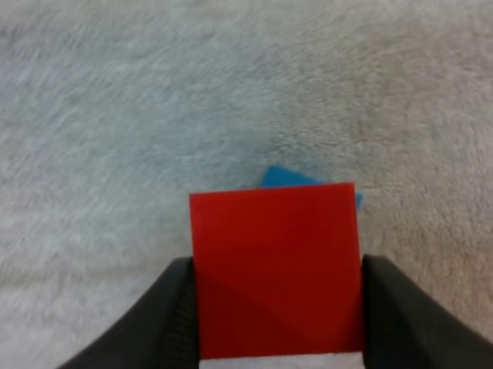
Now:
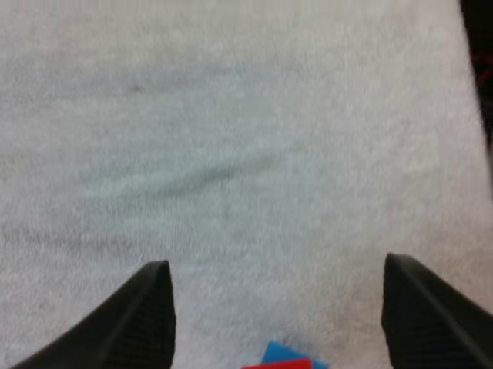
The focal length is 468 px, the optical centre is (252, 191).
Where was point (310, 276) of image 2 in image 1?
[314, 66]
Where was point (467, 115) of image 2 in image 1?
out of view
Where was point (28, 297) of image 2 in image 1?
out of view
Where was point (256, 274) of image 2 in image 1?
[229, 69]
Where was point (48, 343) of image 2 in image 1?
out of view
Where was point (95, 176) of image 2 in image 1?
out of view
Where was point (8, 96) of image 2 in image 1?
out of view
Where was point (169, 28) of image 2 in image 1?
out of view
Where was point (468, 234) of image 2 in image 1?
out of view
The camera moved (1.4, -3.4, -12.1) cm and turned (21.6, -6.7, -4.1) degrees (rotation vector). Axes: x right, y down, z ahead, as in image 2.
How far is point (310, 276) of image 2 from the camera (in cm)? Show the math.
Same point in image 1: (314, 66)
Lens distortion: small
Without the rotation = (314, 66) rotated by (-21.6, 6.7, 4.1) degrees = (372, 252)
Shift in x = 372 − 310 = 62 px
Pixels from centre = 372 − 252 = 120 px
Depth = (focal length × move right − pixels from centre × move ahead) / shift = (468 × 1.4 − 120 × (-12.1)) / 62 = (655.2 − (-1452)) / 62 = 2107.2 / 62 = 34.0 cm
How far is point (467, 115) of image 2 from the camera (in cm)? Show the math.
Same point in image 1: out of view, so can't triangulate
Depth by eye ≈ 39.0 cm
